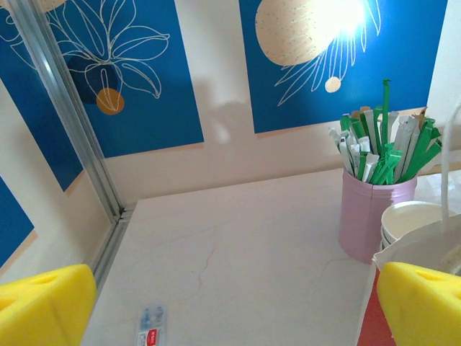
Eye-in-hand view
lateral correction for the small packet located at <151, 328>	left
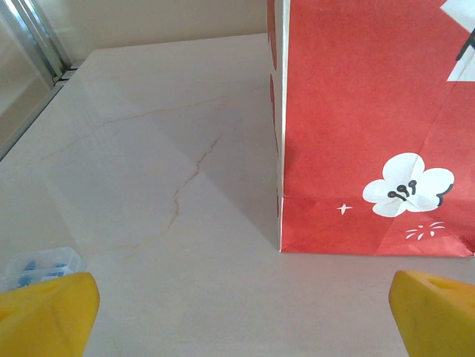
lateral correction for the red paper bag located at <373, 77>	right
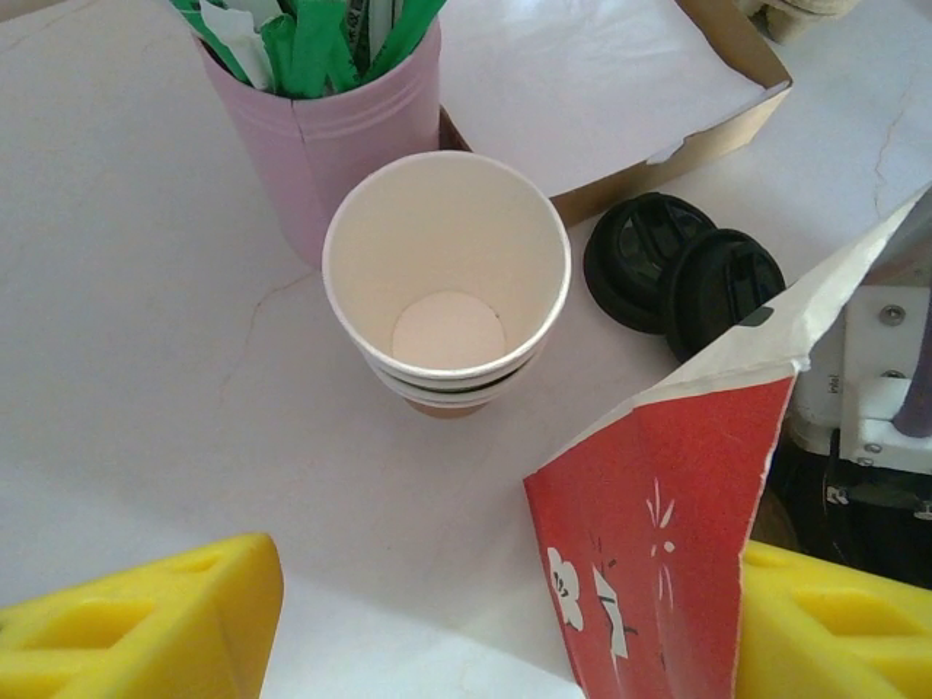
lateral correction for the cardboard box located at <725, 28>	right
